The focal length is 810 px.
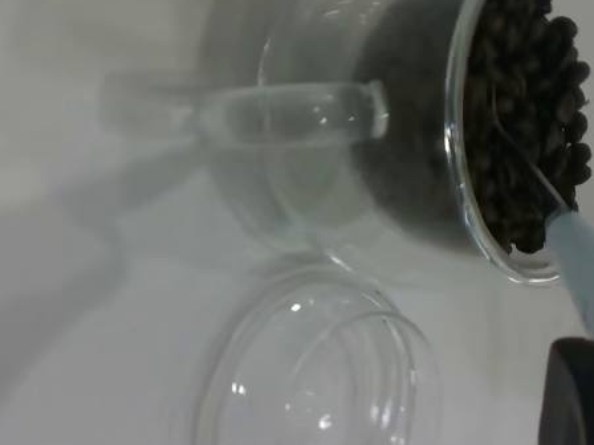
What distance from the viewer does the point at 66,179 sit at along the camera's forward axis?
201 mm

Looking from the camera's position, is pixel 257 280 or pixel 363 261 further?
pixel 363 261

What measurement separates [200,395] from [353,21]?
0.124 m

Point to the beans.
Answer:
(529, 101)

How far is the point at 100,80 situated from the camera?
0.205 m

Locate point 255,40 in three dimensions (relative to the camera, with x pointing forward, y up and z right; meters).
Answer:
(0.236, 0.053, -0.012)

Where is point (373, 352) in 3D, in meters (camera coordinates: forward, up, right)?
(0.281, -0.045, 0.026)

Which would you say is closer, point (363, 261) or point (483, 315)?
point (363, 261)

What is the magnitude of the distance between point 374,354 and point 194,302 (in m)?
0.080

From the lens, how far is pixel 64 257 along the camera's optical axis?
0.662ft

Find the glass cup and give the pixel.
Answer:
[330,113]

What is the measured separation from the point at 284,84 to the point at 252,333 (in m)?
0.075

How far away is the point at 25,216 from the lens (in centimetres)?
19.5

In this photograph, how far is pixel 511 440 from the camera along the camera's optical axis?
0.348 m

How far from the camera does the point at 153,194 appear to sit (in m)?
0.217

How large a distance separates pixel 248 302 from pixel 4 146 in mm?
85

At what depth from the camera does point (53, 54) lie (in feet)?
0.644

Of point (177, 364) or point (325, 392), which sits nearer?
point (177, 364)

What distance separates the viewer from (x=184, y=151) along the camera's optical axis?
22.3 cm
